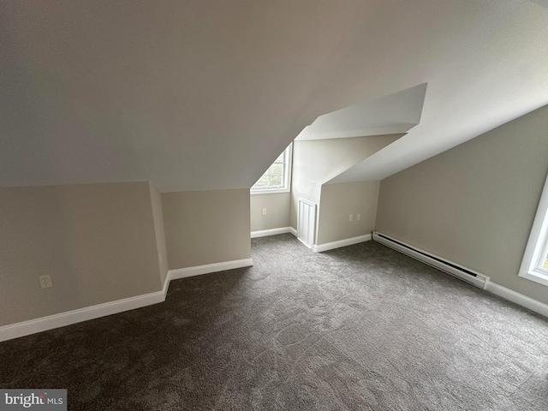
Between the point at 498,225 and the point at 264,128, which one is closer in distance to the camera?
the point at 264,128

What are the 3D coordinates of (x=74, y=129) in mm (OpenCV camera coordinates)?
(-1119, -424, 1283)

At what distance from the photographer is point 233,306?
224 centimetres

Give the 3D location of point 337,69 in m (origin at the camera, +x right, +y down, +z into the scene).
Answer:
(0.34, -0.72, 1.22)

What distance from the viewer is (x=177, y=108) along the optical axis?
1277 mm

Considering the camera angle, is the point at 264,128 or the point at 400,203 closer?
the point at 264,128

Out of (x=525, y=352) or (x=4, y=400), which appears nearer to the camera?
(x=4, y=400)

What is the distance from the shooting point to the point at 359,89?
1412mm

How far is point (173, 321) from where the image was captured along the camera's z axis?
2041mm

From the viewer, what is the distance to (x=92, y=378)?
1.52m

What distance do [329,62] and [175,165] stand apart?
139cm

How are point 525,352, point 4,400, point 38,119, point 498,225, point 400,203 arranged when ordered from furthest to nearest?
point 400,203
point 498,225
point 525,352
point 4,400
point 38,119

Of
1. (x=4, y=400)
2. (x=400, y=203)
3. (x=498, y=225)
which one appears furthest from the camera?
(x=400, y=203)

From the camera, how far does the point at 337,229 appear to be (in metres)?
3.55

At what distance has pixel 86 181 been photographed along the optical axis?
182cm

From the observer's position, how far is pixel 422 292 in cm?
248

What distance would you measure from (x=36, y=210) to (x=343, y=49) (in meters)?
2.38

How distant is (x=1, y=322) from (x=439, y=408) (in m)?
3.18

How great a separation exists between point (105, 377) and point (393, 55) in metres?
2.62

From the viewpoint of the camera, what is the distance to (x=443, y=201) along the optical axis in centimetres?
290

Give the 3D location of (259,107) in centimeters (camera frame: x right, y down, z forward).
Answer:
(-9, -60, 140)

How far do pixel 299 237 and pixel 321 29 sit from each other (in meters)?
3.17

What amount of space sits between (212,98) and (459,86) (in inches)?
64.8
